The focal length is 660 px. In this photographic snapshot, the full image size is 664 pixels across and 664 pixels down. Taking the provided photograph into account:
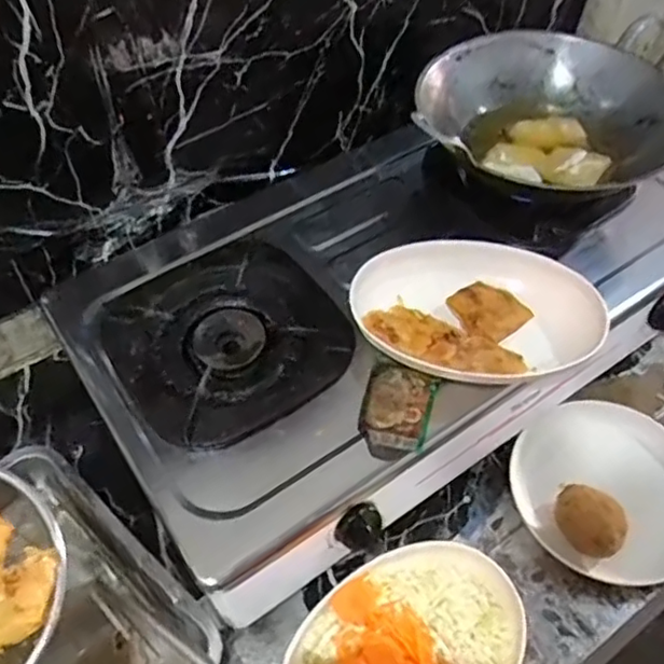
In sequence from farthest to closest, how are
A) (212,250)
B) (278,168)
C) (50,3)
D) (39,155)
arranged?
(278,168), (212,250), (39,155), (50,3)

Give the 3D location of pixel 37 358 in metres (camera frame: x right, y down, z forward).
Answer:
(-0.352, 0.032, 0.792)

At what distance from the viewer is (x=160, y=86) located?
0.662 metres

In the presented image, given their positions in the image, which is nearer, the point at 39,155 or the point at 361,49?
the point at 39,155

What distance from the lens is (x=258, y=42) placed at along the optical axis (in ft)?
2.268

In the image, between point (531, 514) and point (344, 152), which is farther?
point (344, 152)

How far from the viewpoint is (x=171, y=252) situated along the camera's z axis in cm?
80.4

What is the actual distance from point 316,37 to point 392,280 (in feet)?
0.950

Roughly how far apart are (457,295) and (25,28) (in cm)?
45.2

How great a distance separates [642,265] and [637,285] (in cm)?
3.4

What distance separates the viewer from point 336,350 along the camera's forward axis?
63.6 cm

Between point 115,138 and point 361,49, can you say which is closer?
point 115,138

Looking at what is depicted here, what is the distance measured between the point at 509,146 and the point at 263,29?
0.999 feet

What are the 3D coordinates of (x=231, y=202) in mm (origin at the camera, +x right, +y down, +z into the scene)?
(-122, -157, 803)

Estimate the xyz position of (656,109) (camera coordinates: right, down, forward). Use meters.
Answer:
(0.367, -0.251, 0.749)

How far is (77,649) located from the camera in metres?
0.603

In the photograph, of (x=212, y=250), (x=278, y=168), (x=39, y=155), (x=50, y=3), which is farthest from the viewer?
(x=278, y=168)

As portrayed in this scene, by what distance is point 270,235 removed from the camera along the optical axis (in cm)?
74.1

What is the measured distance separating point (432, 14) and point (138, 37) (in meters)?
0.364

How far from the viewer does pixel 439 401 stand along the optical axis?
24.05 inches

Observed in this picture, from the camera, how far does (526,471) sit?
2.245 ft

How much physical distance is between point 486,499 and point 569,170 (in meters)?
0.376

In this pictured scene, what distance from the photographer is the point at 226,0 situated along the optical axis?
2.121 ft
